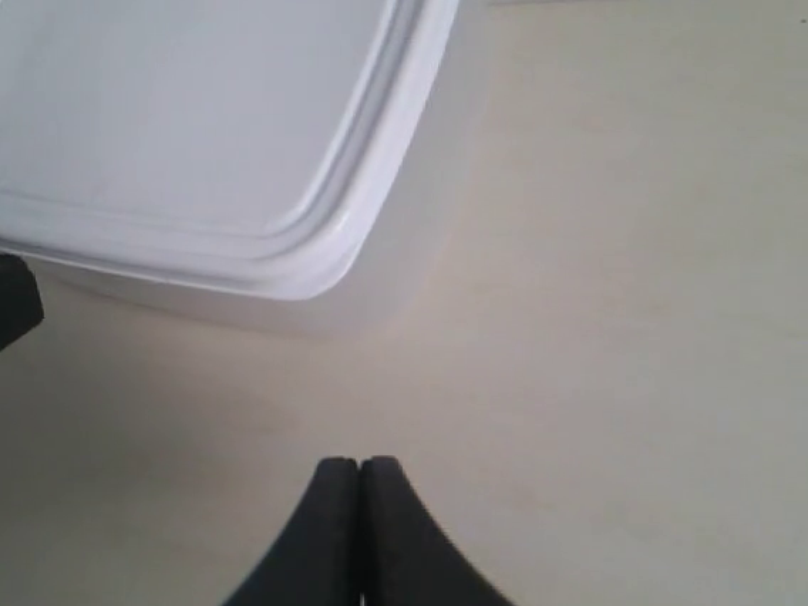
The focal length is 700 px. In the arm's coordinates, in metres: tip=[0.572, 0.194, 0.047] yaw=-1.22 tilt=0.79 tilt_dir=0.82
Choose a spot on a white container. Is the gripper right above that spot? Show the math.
White container: pixel (246, 164)
Going straight down, the gripper lands at: (471, 528)
Gap right in the picture: about -0.044 m
Gap up in the picture: about 0.090 m
Picture right, in the arm's axes = (cos(yaw), sin(yaw)) = (cos(-1.22), sin(-1.22)) = (0.344, -0.939)
Picture up, in the arm's axes = (-sin(yaw), cos(yaw)) = (0.939, 0.344)
Move = gap right * picture right + gap up * picture up = -0.044 * (0.344, -0.939) + 0.090 * (0.939, 0.344) = (0.069, 0.072) m
New position = tip + move = (0.572, 0.194) + (0.069, 0.072) = (0.641, 0.266) m
Length of the move = sqrt(0.069^2 + 0.072^2) = 0.100 m
Lined up (within 0.02 m)? 0.100 >= 0.02, so no
